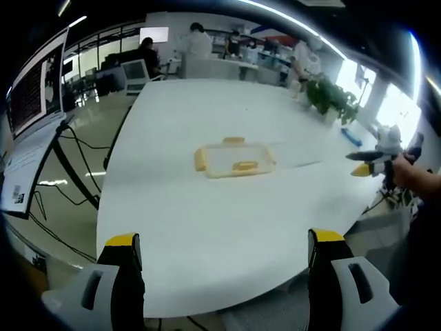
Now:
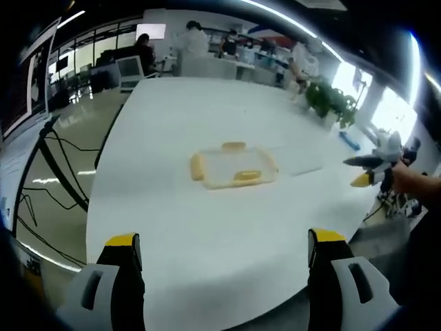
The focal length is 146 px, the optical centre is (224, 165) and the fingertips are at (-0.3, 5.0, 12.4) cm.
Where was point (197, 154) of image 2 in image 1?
[200, 149]
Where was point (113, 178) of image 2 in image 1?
[122, 172]
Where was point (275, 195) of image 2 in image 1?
[272, 185]
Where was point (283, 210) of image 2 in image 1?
[280, 199]
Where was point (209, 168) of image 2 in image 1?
[211, 160]
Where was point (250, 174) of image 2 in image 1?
[247, 164]
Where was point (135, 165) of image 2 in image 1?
[143, 159]
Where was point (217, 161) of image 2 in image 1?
[218, 154]
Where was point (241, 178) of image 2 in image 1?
[239, 168]
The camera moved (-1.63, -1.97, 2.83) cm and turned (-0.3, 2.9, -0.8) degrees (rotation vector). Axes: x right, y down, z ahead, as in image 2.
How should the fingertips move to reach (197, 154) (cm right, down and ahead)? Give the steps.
Same point in image 1: (200, 149)
Lens distortion: small
With the camera's turn undone = (200, 149) rotated by (0.3, -2.9, 0.8) degrees = (193, 148)
Shift in y = 148 − 154 = -6 px, too small to triangulate
Depth ≈ 33.1 cm
Right of the camera ≈ -6.3 cm
Down from the camera ≈ -2.5 cm
Offset = (right, down, depth) − fingertips = (-6.3, -2.5, 33.1) − (-0.3, 5.0, 12.4) = (-6.0, -7.5, 20.7) cm
Between the fingers? no
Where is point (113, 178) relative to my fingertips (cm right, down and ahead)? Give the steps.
Same point in image 1: (122, 172)
Lens distortion: too large to triangulate
Depth ≈ 24.4 cm
Right of the camera ≈ -23.8 cm
Down from the camera ≈ 2.7 cm
Offset = (right, down, depth) − fingertips = (-23.8, 2.7, 24.4) − (-0.3, 5.0, 12.4) = (-23.5, -2.3, 12.0) cm
Between the fingers? no
